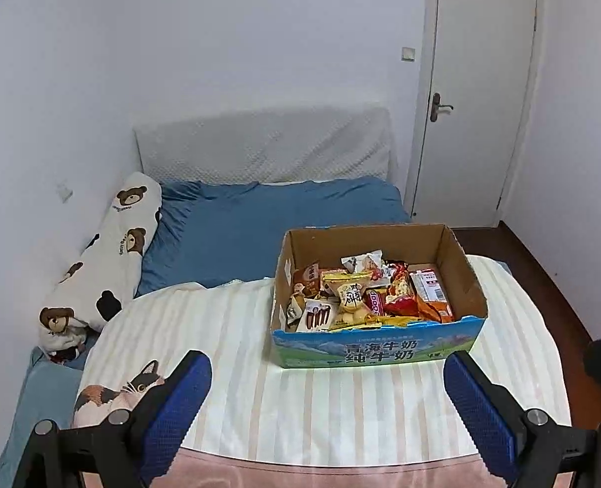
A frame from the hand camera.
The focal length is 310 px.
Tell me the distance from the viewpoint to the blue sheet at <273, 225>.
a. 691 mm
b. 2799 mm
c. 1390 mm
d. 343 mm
c.
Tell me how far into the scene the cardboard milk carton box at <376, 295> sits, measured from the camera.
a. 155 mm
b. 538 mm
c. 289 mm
b.
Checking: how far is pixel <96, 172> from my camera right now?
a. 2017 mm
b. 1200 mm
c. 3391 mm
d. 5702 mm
b.
